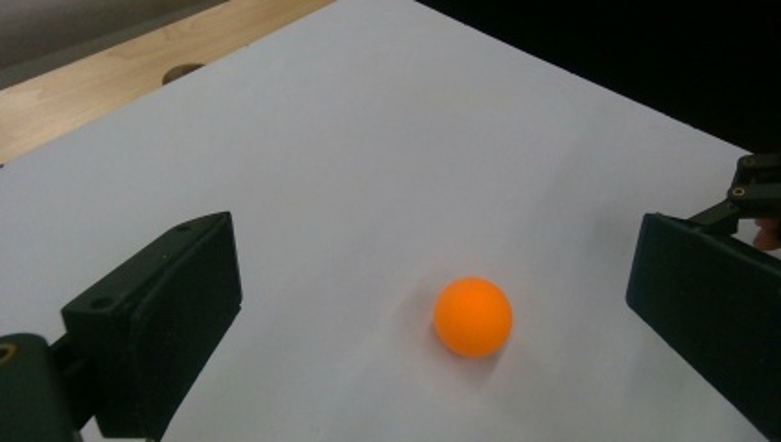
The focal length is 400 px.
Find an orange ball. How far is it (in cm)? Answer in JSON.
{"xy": [472, 310], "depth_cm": 19.3}
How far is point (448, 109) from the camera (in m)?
0.341
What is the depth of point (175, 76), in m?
0.349
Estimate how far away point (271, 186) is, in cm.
26.4
